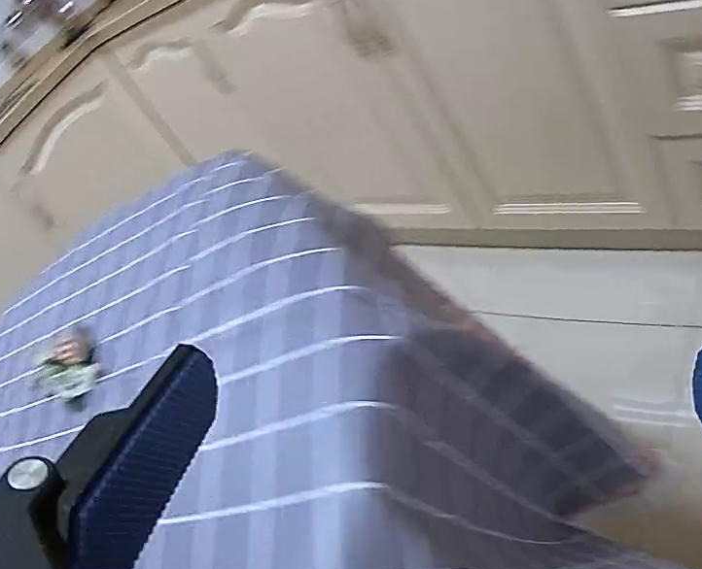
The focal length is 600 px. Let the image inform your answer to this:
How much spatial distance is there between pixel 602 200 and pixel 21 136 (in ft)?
4.17

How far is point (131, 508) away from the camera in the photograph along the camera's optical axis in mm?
85

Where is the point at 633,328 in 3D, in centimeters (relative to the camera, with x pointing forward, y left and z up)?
(96.5, -48.5, -9.0)

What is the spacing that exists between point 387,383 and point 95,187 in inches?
52.63

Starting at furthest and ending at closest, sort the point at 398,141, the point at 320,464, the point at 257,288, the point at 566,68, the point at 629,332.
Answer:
the point at 398,141, the point at 629,332, the point at 566,68, the point at 257,288, the point at 320,464

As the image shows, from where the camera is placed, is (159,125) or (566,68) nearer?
(566,68)

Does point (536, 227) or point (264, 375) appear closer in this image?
point (264, 375)

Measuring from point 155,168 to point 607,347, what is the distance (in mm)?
1177

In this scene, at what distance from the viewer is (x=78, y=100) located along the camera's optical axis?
1338 mm

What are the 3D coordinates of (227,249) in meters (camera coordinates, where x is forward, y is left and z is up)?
(0.391, 0.082, 0.022)

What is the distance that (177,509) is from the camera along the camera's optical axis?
268mm

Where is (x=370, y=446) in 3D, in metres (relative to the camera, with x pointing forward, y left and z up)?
(0.239, -0.006, -0.066)

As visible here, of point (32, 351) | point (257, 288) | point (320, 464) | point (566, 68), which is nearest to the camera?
point (320, 464)

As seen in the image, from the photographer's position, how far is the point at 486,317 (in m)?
1.17

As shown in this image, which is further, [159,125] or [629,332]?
[159,125]

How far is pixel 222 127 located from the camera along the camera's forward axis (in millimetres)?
1368

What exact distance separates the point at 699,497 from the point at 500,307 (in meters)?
0.55

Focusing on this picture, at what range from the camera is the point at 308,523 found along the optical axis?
0.738 feet

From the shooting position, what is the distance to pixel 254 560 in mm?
227

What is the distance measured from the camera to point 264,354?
0.30 m

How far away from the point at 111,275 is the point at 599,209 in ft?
2.71

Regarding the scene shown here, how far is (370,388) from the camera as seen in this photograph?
25.9cm

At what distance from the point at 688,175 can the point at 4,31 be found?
198.6cm
